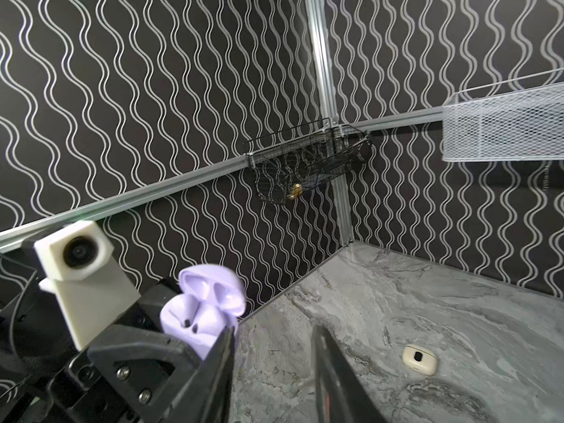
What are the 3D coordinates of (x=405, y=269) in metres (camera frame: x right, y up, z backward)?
(0.359, -0.157, -0.706)

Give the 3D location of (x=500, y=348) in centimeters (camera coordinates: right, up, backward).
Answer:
(39.9, -23.4, -45.5)

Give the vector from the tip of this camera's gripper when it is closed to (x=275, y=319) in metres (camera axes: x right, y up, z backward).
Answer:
(-0.016, -0.220, -0.539)

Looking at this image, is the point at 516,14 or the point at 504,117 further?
the point at 516,14

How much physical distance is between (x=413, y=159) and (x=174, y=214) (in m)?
0.666

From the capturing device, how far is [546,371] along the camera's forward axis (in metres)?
0.408

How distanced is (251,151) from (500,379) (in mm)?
665

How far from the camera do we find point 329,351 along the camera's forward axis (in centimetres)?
7.8

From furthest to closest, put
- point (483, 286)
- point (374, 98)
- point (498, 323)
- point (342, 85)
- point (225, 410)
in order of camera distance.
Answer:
point (342, 85) > point (374, 98) > point (483, 286) > point (498, 323) > point (225, 410)

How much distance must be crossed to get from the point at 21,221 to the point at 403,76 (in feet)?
2.916

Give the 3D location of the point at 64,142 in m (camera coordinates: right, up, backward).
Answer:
(-0.404, 0.120, -0.418)

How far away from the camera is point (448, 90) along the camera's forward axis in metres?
0.571

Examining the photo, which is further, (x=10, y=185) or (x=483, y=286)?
(x=483, y=286)

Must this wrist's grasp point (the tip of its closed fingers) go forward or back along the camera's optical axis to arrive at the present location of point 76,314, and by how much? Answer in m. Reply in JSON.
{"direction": "forward", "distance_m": 0.067}

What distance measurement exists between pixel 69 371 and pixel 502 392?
22.42 inches

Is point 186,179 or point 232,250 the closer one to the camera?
point 186,179

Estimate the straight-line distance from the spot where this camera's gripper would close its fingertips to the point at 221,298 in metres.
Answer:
0.053

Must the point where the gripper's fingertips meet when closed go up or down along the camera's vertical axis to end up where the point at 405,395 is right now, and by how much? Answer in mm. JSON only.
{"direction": "down", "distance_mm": 244}

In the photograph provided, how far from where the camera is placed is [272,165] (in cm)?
71.6

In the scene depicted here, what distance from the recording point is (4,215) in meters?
0.384

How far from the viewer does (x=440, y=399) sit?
40.2cm

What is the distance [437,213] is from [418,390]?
44.3cm

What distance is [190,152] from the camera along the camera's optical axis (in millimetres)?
561

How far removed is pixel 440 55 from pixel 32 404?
33.99 inches

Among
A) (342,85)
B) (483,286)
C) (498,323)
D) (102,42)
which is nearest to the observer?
(102,42)

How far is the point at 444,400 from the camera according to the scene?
39.8cm

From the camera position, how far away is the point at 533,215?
539 mm
